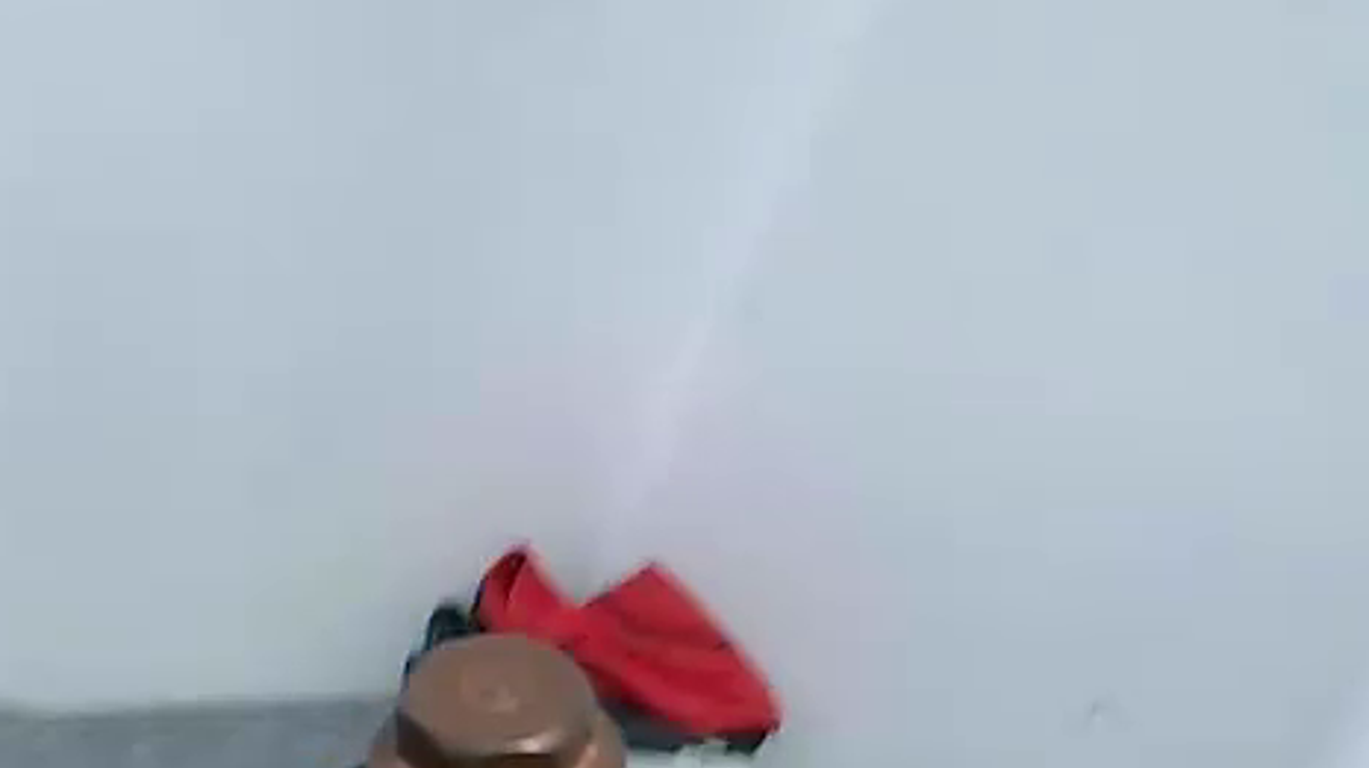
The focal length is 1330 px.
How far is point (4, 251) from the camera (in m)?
0.52
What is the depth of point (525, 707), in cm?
11.7
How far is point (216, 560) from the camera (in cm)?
65.9
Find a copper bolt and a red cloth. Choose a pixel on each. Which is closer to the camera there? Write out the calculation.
Copper bolt: pixel (499, 763), depth ≈ 11.2 cm
Red cloth: pixel (649, 645), depth ≈ 81.1 cm
Compare the depths: 11.2 < 81.1
Closer to the camera: copper bolt
